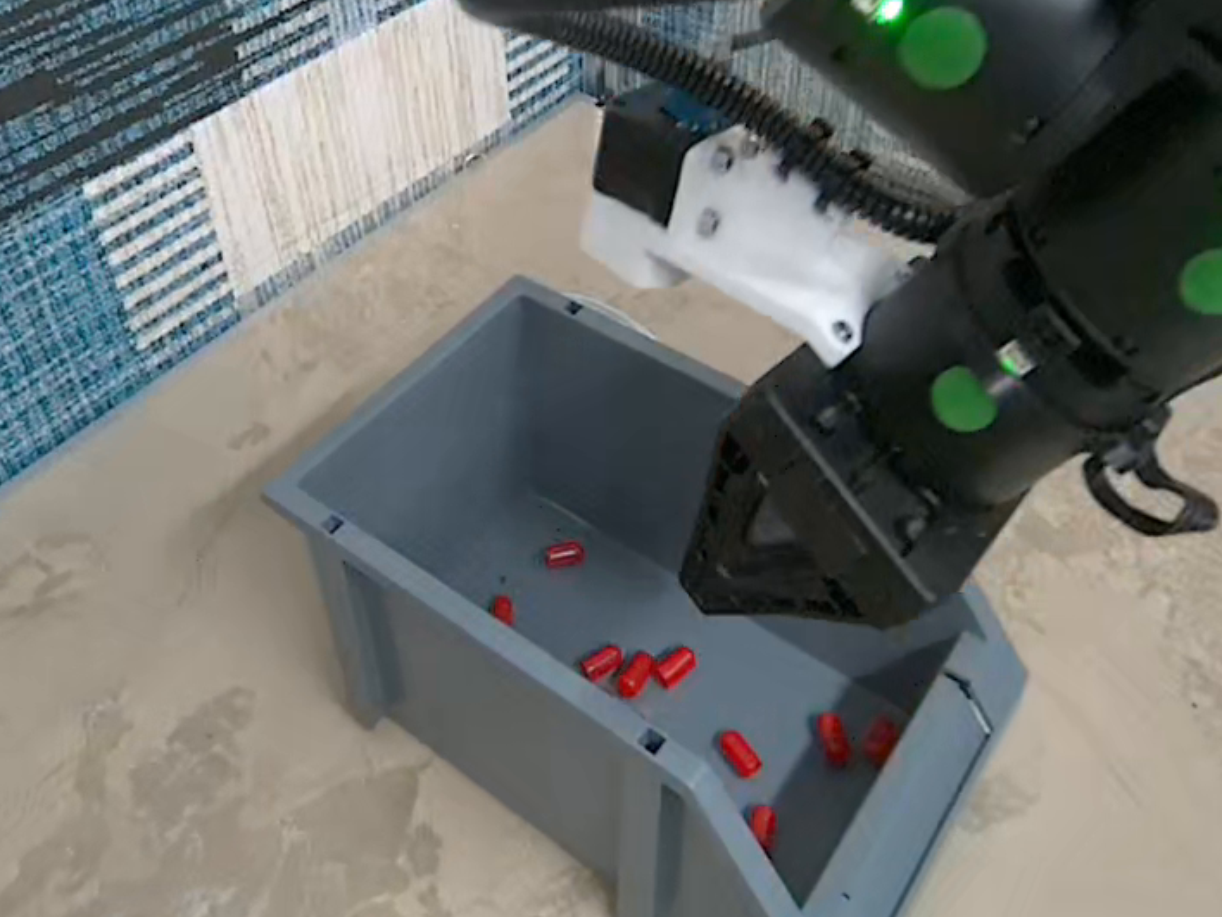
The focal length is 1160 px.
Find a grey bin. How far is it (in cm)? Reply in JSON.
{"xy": [542, 437], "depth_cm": 55.8}
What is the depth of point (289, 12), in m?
0.662
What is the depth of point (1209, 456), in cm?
57.6
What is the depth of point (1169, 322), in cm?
23.4
